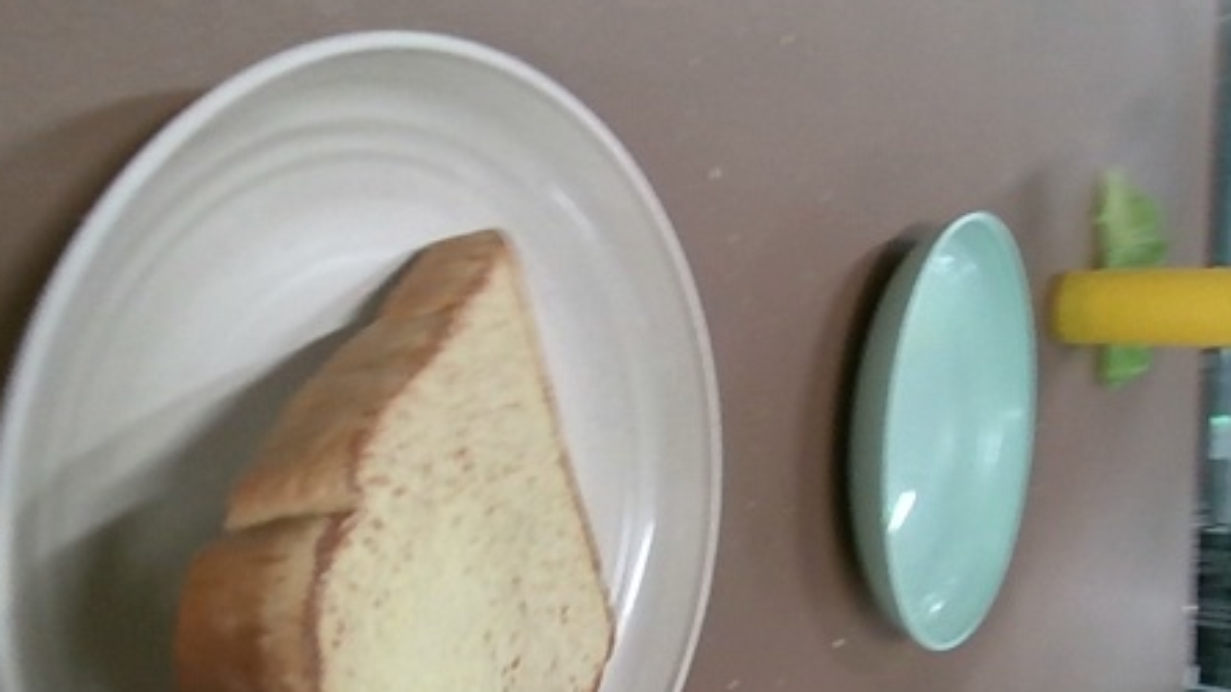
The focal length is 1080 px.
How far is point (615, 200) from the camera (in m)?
0.272
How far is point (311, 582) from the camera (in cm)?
15.4
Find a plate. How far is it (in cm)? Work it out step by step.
Position in the image: (944, 386)
Endpoints: (921, 642), (963, 218)
Span in pixels = sqrt((963 - 921)**2 + (642 - 218)**2) = 426 px
Actual span ~ 19.4 cm
Depth = focal length * actual span / span in pixels = 1080 * 19.4 / 426 = 49.2 cm
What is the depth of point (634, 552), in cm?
31.0
